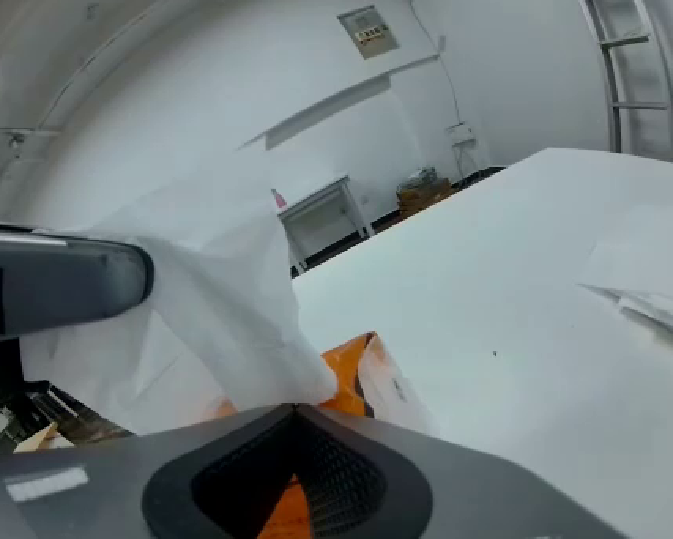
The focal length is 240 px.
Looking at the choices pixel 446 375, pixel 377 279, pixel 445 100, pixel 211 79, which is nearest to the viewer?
pixel 446 375

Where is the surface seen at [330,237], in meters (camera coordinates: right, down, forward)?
(-0.063, -0.340, 2.490)

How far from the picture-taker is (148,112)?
5.305 ft

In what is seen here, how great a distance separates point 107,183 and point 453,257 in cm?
296.8

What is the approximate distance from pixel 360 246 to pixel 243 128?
2133 mm

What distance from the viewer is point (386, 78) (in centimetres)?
199.2

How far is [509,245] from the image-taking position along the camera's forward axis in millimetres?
217

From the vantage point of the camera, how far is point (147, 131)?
1.676 metres

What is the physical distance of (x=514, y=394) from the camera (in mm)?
107

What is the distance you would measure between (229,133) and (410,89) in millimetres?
1772

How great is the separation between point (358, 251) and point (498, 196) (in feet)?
0.744

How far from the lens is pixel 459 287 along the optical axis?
204 millimetres

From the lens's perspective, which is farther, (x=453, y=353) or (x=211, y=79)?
(x=211, y=79)

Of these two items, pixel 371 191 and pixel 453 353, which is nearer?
pixel 453 353

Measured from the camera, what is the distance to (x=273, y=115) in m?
1.916

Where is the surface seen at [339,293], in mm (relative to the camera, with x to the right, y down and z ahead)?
(4, 30, 295)

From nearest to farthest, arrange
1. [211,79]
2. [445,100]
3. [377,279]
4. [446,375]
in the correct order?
1. [446,375]
2. [377,279]
3. [211,79]
4. [445,100]

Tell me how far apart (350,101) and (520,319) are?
2.488m

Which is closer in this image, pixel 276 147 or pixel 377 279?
pixel 377 279

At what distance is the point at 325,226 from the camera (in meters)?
2.440

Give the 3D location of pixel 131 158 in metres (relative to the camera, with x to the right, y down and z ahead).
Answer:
(-1.932, -1.146, 1.717)

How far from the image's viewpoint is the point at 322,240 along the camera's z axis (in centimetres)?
249.0

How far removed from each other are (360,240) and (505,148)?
5.660 ft
